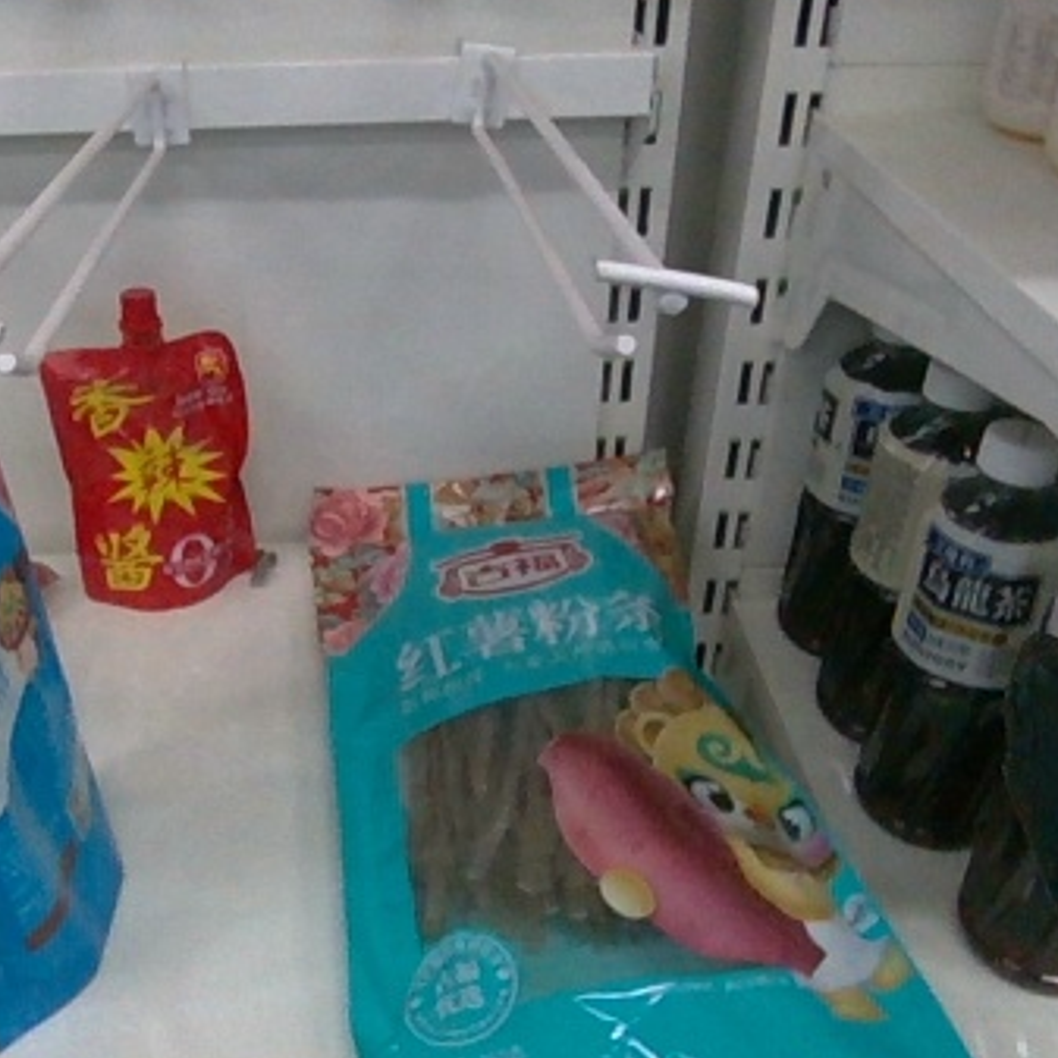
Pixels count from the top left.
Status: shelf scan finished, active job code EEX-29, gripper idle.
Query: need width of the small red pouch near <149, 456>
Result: About 0.095 m, judging by the image.
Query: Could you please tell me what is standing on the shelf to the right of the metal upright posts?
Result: A row of dark bottles with white caps is standing on the shelf to the right of the posts.
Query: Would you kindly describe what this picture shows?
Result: The picture shows white store shelving with packaged foods, including a red sauce pouch and a teal bag of noodles, beside a row of dark bottled drinks.
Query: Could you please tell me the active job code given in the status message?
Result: The active job code is EEX-29.
